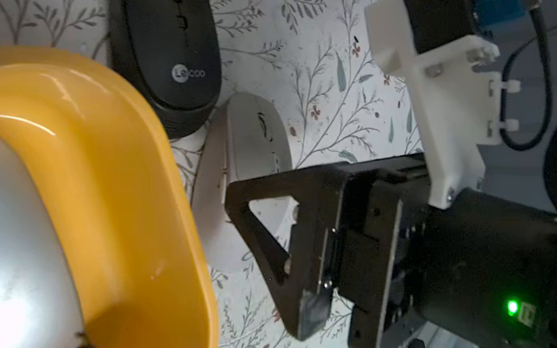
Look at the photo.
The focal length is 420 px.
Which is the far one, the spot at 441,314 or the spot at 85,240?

The spot at 85,240.

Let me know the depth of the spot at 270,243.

19.0cm.

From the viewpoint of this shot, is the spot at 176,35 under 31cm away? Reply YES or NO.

YES.

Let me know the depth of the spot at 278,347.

32.3cm.

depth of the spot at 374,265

15.0cm.

